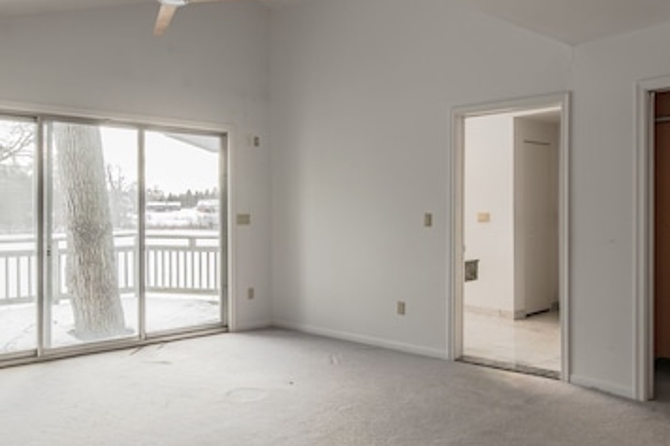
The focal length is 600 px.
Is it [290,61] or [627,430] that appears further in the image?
[290,61]

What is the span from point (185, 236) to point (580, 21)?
3798 mm

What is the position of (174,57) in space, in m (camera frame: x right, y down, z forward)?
(-1.48, -1.51, 5.44)

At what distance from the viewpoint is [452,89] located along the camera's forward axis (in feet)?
15.9

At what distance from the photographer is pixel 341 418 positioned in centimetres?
352

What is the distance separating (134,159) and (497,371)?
11.5 feet

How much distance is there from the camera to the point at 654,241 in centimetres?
408

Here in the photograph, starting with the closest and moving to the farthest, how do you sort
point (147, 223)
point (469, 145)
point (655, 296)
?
point (655, 296) → point (147, 223) → point (469, 145)

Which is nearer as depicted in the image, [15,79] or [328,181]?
[15,79]

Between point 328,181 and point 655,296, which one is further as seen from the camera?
point 328,181

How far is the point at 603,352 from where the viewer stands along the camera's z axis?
4117 mm

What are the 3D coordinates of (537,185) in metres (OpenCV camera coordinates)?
(2.31, -0.43, 7.10)

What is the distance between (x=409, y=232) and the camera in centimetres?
516

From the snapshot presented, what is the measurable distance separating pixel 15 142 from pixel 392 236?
3.16 meters

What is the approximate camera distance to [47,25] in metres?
4.65

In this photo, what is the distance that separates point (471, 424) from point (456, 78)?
2657mm

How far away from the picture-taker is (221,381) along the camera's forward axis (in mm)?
4233

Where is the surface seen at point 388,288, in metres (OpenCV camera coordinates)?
(0.46, 0.57, 5.31)

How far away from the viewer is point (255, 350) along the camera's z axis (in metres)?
5.14

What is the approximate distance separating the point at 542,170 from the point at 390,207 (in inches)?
110

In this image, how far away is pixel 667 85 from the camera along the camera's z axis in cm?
378

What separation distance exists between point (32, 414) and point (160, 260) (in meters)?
2.21

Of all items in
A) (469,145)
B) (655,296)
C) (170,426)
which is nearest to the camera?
(170,426)
